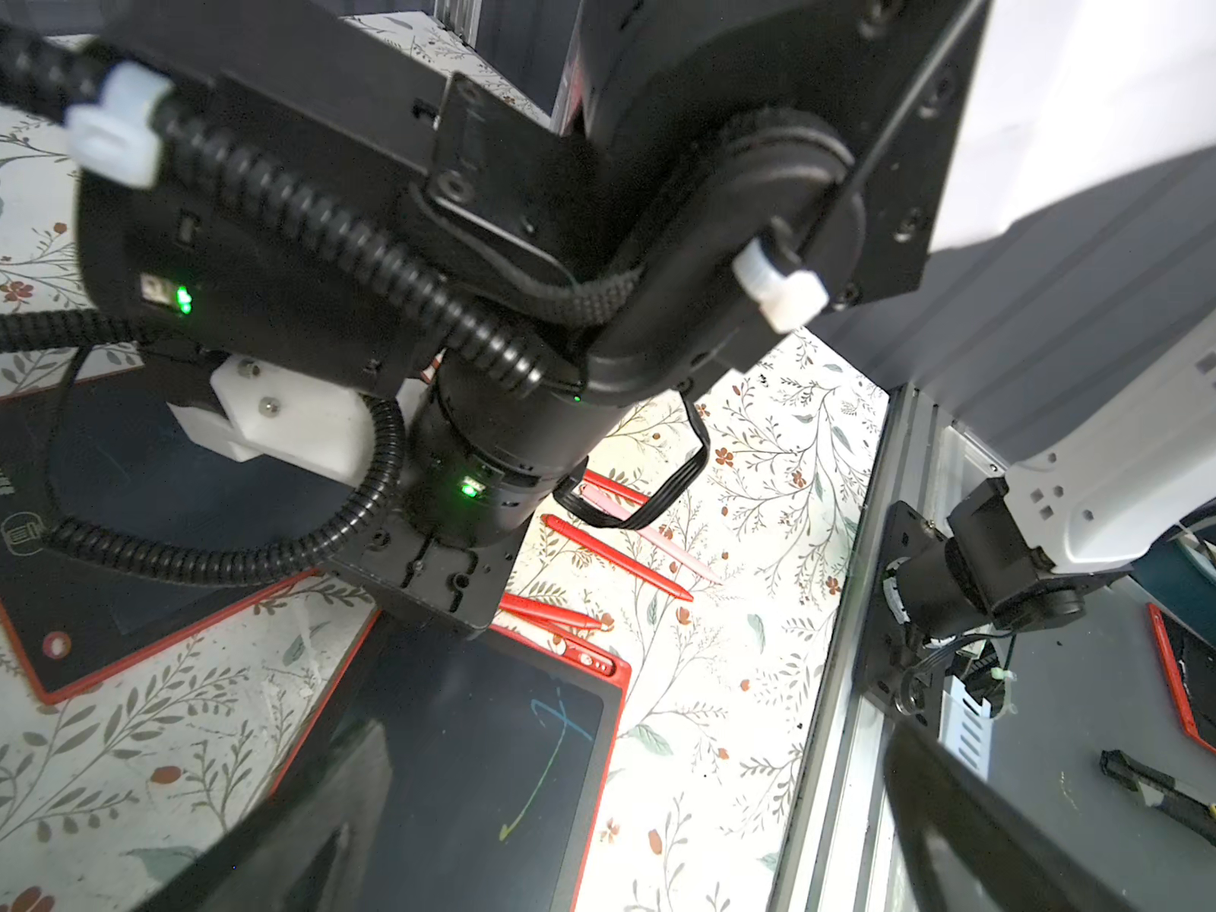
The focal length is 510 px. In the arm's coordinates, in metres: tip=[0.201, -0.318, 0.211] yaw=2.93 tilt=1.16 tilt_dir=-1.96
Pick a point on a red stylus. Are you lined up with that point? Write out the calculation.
Red stylus: pixel (558, 524)
Where the gripper would land if lowered straight down: (473, 822)
Offset right in the image ≈ 0.026 m
Offset up in the image ≈ 0.153 m
Image right, in the arm's axes = (cos(yaw), sin(yaw)) = (cos(2.93), sin(2.93)) = (-0.978, 0.210)
Image up, in the arm's axes = (-sin(yaw), cos(yaw)) = (-0.210, -0.978)
Move = offset right × image right + offset up × image up = 0.026 × (-0.978, 0.210) + 0.153 × (-0.210, -0.978) = (-0.058, -0.144) m
Target = tip + move = (0.201, -0.318) + (-0.058, -0.144) = (0.143, -0.462) m
Distance to move = √((-0.058)² + (-0.144)²) = 0.155 m
Lined up (within 0.02 m)? 0.155 ≥ 0.02, so no
